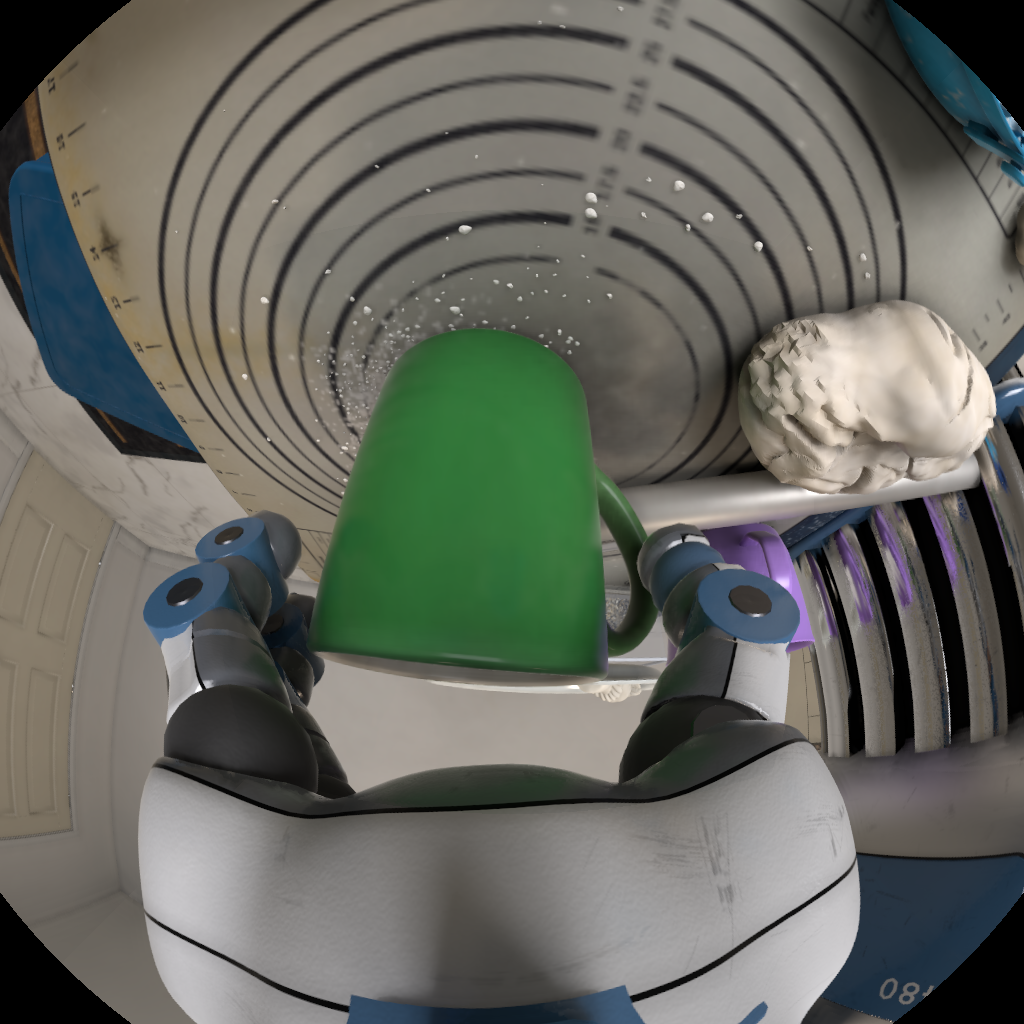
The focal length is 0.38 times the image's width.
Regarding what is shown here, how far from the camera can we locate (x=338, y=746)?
159.8cm

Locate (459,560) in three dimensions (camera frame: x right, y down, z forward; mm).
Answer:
(-10, 9, 70)

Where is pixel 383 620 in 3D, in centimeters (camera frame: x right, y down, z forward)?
(-2.3, 1.9, 6.4)

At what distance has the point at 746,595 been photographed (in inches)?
2.94

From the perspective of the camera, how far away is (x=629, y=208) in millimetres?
72

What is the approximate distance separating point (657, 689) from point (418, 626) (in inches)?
1.82

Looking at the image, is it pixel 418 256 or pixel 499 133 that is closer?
pixel 499 133

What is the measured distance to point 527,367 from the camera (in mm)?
101

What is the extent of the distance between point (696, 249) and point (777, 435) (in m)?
0.063

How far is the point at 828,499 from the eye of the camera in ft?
0.462

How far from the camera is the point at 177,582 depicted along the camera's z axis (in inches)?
2.39

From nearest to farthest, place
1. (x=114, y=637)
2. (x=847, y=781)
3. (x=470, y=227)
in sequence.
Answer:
(x=470, y=227), (x=847, y=781), (x=114, y=637)

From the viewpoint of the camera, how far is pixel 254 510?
231 millimetres

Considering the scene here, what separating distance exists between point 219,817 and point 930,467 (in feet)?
0.730

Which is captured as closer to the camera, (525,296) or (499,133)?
(499,133)

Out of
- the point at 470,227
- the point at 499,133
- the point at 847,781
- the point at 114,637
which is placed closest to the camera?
the point at 499,133

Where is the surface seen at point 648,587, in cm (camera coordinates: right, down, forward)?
(4.1, 2.3, 11.0)

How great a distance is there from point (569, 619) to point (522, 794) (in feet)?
0.149

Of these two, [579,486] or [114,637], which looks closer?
[579,486]

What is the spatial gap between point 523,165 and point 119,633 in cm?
298.6

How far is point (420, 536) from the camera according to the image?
0.236 ft

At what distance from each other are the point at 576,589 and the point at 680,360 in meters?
0.088

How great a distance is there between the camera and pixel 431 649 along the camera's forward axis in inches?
2.41
